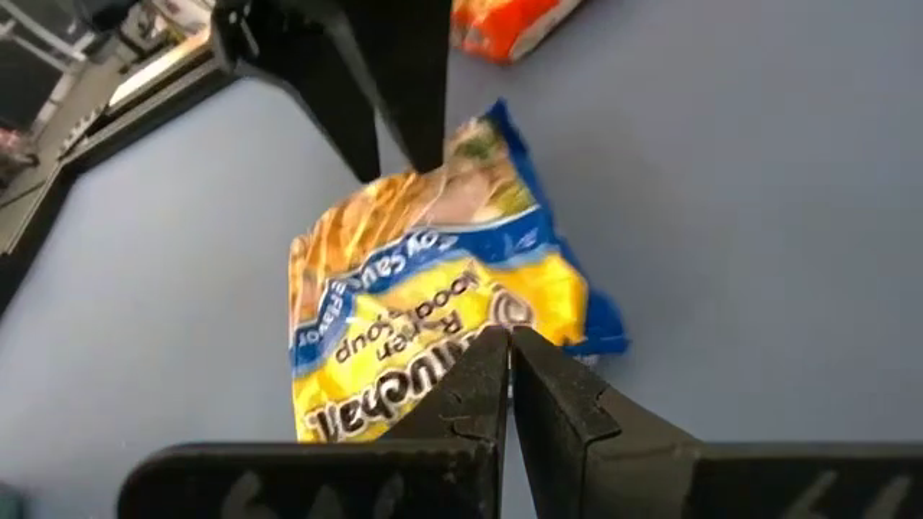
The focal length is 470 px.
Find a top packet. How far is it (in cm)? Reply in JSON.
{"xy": [430, 260], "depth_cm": 15.7}
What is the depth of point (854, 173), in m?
0.139
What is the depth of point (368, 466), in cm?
3.5
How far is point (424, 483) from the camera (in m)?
0.035
